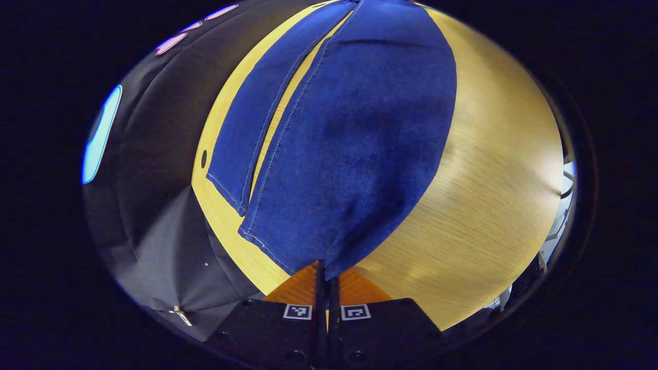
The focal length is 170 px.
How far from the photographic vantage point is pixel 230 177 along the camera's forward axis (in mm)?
239

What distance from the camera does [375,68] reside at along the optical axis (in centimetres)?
11.1

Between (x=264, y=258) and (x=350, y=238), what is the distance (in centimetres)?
13.6

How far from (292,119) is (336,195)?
10.9cm

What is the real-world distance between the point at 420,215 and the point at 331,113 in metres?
0.123

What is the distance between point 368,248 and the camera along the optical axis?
11.4cm

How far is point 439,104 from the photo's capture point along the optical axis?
8.6cm

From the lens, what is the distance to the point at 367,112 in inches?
4.75

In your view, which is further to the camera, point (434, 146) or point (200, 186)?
point (200, 186)

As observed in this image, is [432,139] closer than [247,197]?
Yes

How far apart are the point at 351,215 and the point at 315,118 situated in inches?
4.27

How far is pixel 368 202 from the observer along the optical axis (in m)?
0.121

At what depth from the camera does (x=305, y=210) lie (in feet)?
0.501

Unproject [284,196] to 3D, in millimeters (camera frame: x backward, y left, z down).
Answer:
(-167, 45, 9)

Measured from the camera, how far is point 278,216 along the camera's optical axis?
0.172 metres

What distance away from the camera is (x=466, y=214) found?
0.279 feet

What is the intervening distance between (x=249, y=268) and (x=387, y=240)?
0.711 ft

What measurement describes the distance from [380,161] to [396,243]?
72 millimetres

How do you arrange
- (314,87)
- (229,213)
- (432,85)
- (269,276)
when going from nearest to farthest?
(432,85) < (314,87) < (269,276) < (229,213)

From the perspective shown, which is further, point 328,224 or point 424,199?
point 328,224

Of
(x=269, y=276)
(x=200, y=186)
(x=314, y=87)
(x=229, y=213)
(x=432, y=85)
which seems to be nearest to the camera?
(x=432, y=85)

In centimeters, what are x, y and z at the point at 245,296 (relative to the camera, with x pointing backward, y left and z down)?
(-39.0, 28.1, 41.8)

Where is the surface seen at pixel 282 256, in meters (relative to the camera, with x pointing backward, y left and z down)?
(-0.166, 0.051, 0.086)
